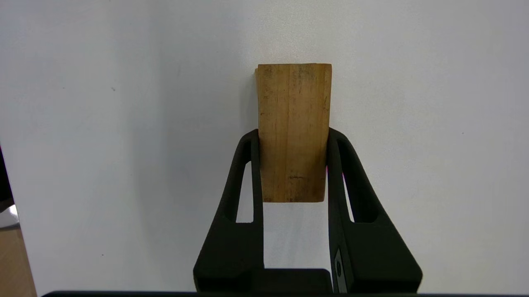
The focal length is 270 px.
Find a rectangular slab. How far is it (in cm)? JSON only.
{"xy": [293, 132], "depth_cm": 11.3}
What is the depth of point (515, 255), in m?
0.232
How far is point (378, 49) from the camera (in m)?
0.188
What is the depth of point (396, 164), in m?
0.205
